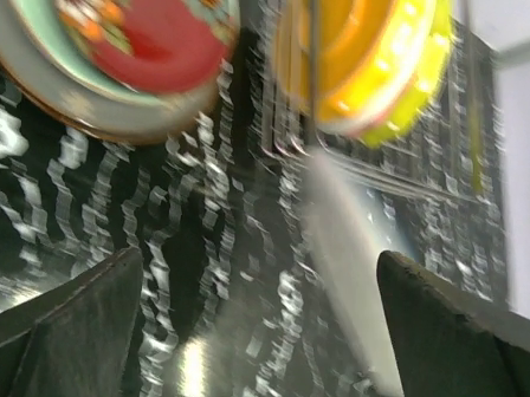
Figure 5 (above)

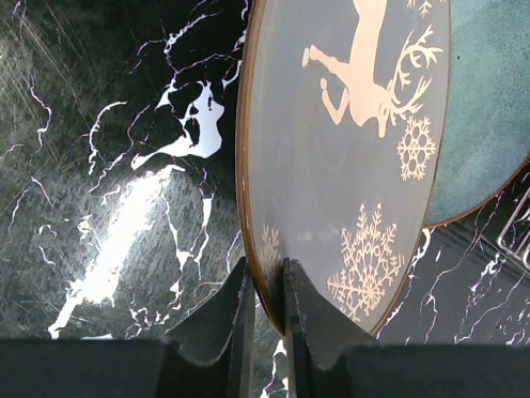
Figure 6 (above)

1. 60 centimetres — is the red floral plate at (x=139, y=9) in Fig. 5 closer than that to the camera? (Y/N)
Y
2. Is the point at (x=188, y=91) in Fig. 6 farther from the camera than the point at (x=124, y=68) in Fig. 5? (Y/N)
N
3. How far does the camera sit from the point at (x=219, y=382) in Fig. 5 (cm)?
43.8 centimetres
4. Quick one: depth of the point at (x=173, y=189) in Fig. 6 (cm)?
22.9 centimetres
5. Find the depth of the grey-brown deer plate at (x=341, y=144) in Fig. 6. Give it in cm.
18.4 centimetres
